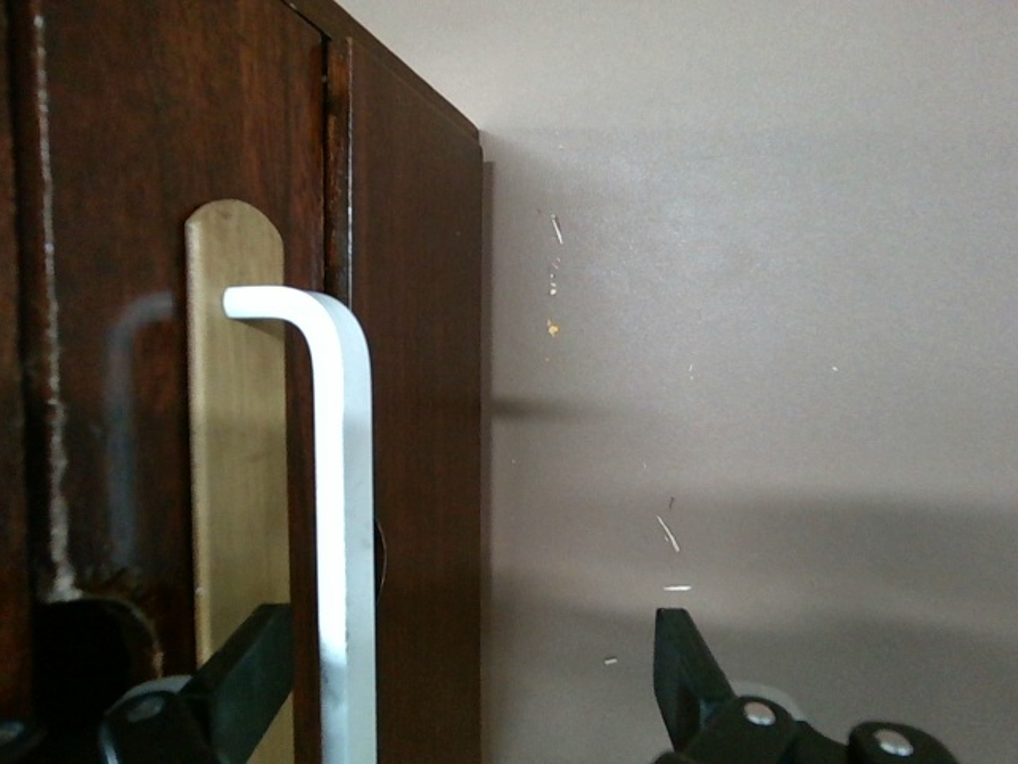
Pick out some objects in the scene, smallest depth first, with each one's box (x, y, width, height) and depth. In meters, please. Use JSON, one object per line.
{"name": "dark wooden cabinet", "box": [0, 0, 482, 762], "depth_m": 0.116}
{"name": "white metal handle", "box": [223, 285, 154, 479], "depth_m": 0.134}

